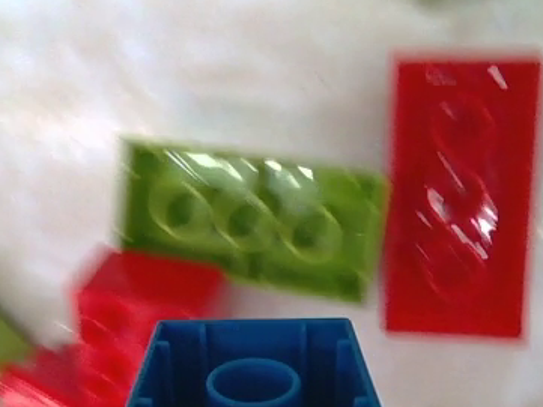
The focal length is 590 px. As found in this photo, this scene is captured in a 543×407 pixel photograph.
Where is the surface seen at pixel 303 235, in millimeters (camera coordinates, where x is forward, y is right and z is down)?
(142, 7, 8)

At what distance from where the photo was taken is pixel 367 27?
157 millimetres

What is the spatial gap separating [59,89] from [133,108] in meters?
0.023

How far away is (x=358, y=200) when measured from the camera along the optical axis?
0.452 feet

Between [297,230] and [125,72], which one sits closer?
[297,230]

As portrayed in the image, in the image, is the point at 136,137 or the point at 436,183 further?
the point at 136,137

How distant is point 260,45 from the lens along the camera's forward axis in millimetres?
161

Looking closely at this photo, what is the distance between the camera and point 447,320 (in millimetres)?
136

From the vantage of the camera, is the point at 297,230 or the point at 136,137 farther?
the point at 136,137

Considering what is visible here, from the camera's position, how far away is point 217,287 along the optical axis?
13.8 centimetres

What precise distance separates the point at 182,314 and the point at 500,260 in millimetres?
72

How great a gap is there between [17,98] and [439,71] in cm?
11.8

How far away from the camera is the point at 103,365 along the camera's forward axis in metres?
0.134

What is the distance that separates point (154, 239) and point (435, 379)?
8.4cm

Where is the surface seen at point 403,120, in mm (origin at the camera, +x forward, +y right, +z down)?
(136, 29, -18)

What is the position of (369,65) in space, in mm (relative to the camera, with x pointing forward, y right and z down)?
(158, 25, -36)

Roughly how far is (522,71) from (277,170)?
0.057 metres

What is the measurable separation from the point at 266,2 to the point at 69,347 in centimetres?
11.3

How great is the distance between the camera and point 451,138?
0.442 ft

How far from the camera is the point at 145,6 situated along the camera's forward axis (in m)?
0.165

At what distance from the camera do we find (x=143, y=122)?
167mm
